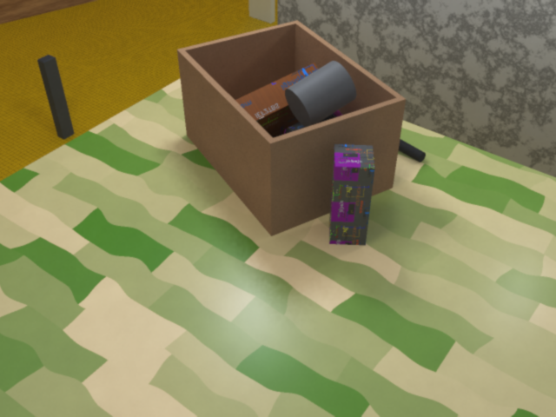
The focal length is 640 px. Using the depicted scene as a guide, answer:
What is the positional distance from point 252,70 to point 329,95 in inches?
12.91

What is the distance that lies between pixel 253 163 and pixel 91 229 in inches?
13.63

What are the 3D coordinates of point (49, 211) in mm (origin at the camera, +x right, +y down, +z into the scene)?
(-458, 6, 1315)

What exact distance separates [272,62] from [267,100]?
0.232 m

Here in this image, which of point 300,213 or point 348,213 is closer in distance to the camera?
point 348,213

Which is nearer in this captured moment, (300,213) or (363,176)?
(363,176)

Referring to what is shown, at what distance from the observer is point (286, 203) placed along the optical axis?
1225mm

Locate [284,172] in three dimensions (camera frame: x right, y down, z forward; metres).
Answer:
(0.012, -0.066, 1.174)

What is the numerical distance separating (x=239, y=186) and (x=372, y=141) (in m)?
0.286

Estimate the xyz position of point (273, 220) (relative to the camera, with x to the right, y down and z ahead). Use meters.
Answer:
(-0.009, 0.022, 1.233)

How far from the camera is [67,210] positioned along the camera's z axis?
1.317 meters

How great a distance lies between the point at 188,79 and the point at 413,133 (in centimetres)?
54.5

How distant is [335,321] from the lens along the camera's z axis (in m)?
1.096

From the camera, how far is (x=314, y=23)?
1.924m

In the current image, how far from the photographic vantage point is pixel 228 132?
4.172 ft

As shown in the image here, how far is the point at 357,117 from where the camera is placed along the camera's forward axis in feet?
3.901

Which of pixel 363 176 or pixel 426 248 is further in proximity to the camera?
pixel 426 248

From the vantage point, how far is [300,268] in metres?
1.193

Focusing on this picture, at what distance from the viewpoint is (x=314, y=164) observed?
3.944ft

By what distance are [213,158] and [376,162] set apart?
14.13 inches

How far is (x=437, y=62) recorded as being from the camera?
1738mm
